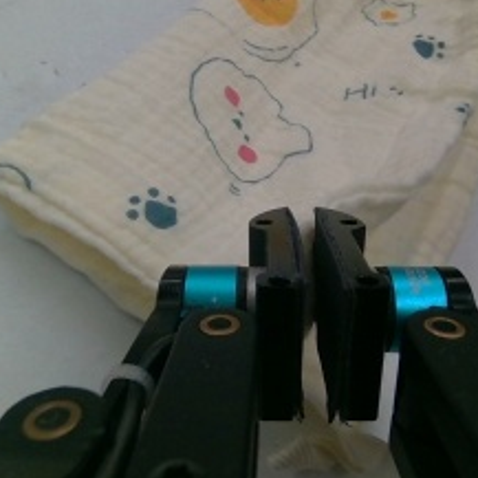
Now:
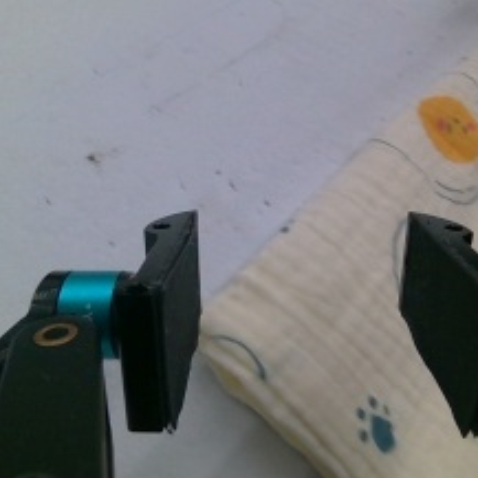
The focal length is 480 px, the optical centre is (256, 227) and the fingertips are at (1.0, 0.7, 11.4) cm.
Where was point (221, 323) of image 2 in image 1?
out of view
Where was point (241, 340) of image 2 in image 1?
[11, 163]
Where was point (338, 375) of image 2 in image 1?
[111, 172]
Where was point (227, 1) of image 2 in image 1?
out of view
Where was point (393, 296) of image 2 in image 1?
[187, 118]
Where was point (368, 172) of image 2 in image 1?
[171, 31]
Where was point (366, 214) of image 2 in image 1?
[162, 60]
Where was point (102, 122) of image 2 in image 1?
out of view
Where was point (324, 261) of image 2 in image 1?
[115, 98]
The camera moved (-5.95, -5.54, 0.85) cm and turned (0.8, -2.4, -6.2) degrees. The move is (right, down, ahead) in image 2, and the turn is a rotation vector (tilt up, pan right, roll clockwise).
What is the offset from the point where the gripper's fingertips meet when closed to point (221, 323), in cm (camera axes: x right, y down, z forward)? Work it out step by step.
Same point in image 1: out of view, so can't triangulate
Depth ≈ 14.1 cm
Right of the camera = (x − centre x) × depth / focal length = (221 − 256) × 14.1 / 480 = -1.0 cm
Down from the camera = (y − centre y) × depth / focal length = (323 − 227) × 14.1 / 480 = 2.8 cm
Offset = (right, down, depth) − fingertips = (-1.0, 2.8, 14.1) − (1.0, 0.7, 11.4) = (-2.0, 2.1, 2.7) cm
If I closed now, would that point be between the fingertips? no
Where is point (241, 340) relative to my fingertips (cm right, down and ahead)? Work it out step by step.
Same point in image 1: (11, 163)
Lens distortion: small
With the camera's turn undone = (11, 163) rotated by (-0.8, 2.4, 6.2) degrees = (44, 147)
Shift in x = 44 − 241 = -197 px
Pixels from centre = 44 − 256 = -212 px
Depth = (focal length × move right − pixels from centre × move ahead) / shift = (480 × (-5.95) − (-212) × 0.85) / (-197) = (-2856 − (-180.2)) / (-197) = -2675.8 / (-197) = 13.6 cm
Right of the camera = (x − centre x) × depth / focal length = (241 − 256) × 13.6 / 480 = -0.4 cm
Down from the camera = (y − centre y) × depth / focal length = (340 − 227) × 13.6 / 480 = 3.2 cm
Offset = (right, down, depth) − fingertips = (-0.4, 3.2, 13.6) − (1.0, 0.7, 11.4) = (-1.4, 2.5, 2.2) cm
If I closed now, would that point be between the fingertips? no
